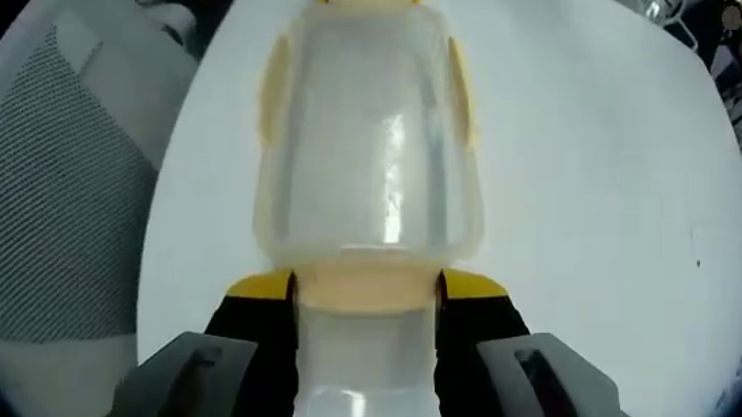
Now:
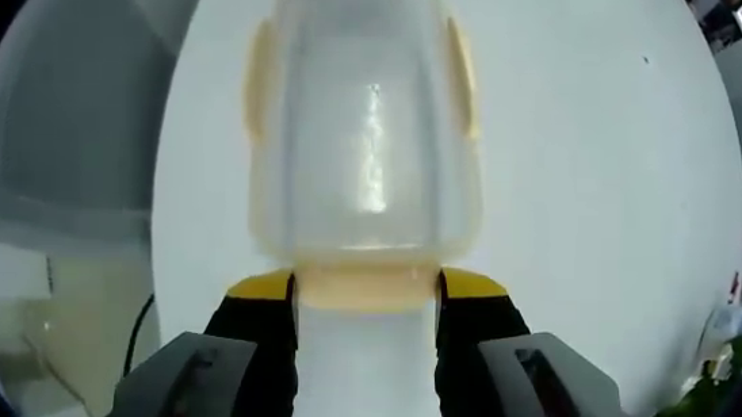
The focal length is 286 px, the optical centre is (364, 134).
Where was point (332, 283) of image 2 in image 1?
moved
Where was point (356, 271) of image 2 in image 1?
moved
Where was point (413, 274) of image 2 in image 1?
moved
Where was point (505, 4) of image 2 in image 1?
[584, 276]
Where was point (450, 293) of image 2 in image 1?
on the gripper
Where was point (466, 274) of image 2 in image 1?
on the gripper
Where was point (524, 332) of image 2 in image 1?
on the gripper
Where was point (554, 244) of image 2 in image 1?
out of view
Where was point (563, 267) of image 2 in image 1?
out of view
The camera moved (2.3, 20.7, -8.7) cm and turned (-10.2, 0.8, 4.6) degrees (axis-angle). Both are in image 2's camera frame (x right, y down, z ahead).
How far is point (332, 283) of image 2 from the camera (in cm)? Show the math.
Match in image 1: it moved, so can't triangulate
Depth by eye ≈ 11.2 cm
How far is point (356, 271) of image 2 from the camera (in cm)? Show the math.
Match in image 1: it moved, so can't triangulate
Depth by eye ≈ 11.5 cm
